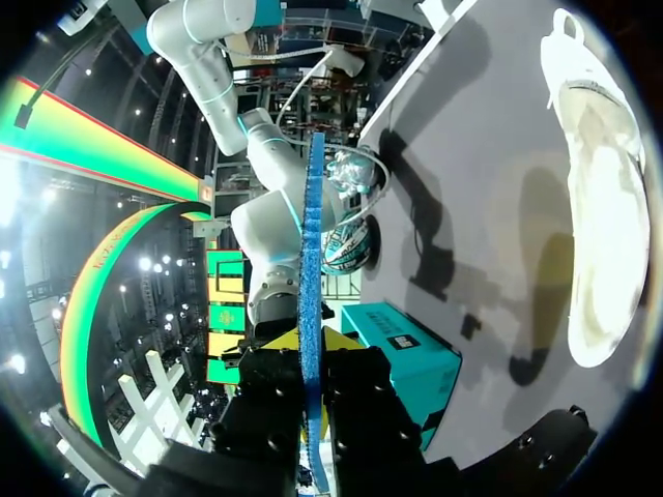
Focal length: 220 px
The spot at pixel (350, 94) vs the spot at pixel (445, 90): how much deeper into the scene is the first? (Unit: feet) Reply in plain English. -> Around 6.8 ft deeper.
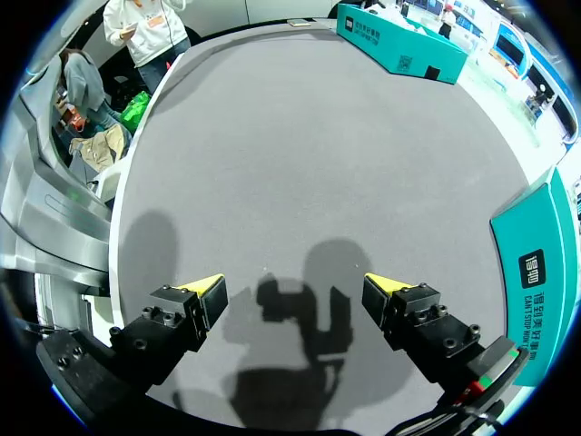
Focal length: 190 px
The spot at pixel (205, 165) vs the spot at pixel (244, 284): how much deeper into the scene is the first? (Unit: feet) Reply in plain English. -> Around 0.2 ft deeper.
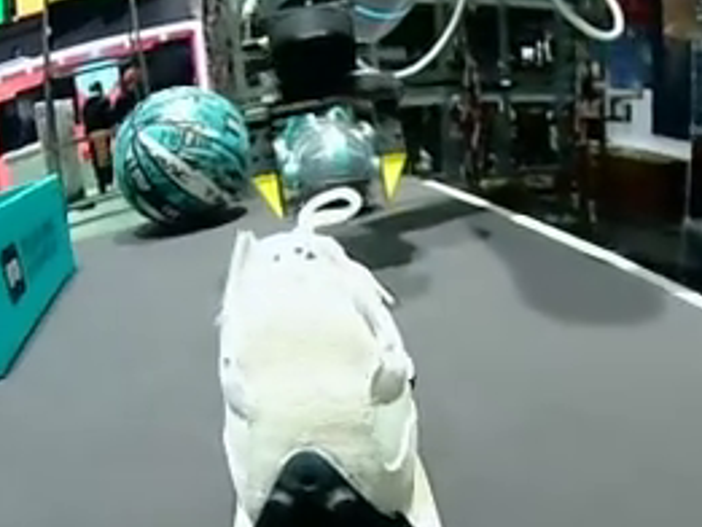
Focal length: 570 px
The spot at pixel (240, 84) vs the spot at pixel (127, 423): how much deeper into the scene is the first? (Unit: feet) Reply in plain English. -> Around 6.7 ft deeper.
